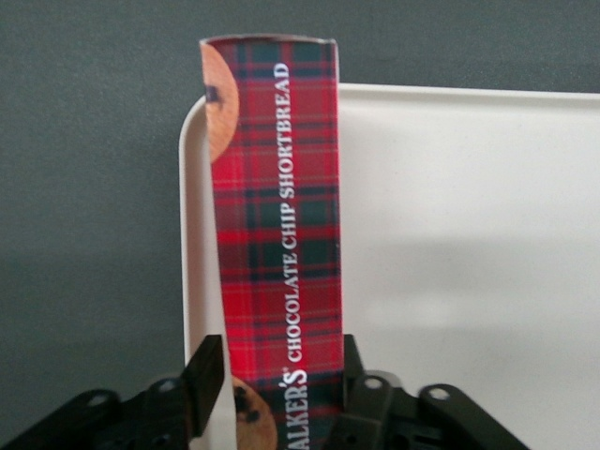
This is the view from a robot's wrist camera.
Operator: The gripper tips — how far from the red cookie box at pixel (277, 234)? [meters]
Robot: 0.07 m in a straight line.
